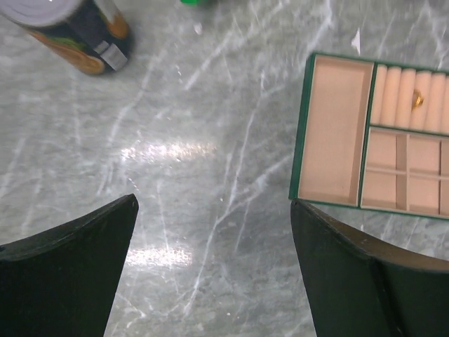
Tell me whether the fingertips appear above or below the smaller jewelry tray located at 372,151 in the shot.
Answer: Below
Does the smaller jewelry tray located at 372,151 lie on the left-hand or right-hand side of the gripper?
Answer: Right
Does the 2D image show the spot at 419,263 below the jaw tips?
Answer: Yes
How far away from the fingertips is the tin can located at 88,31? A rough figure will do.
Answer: 7 inches
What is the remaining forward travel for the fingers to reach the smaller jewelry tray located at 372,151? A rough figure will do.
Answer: 5 inches
